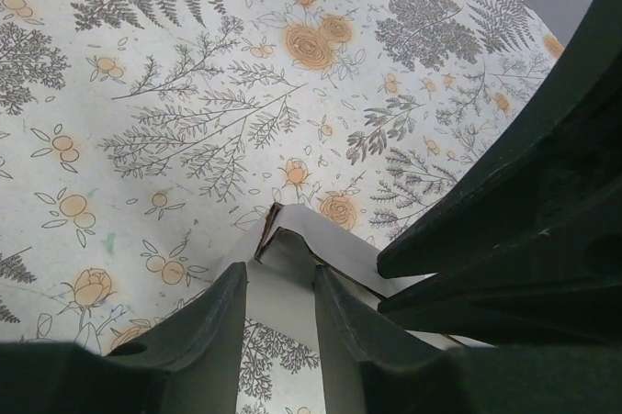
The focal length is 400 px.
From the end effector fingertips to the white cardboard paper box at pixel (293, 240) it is 1.4 centimetres.
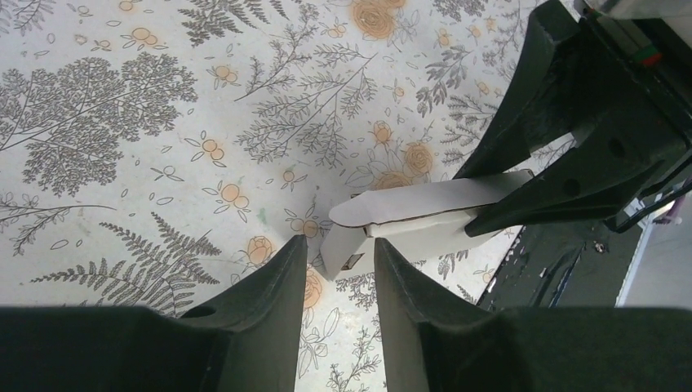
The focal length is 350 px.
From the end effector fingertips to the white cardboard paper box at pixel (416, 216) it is 5.4 centimetres.
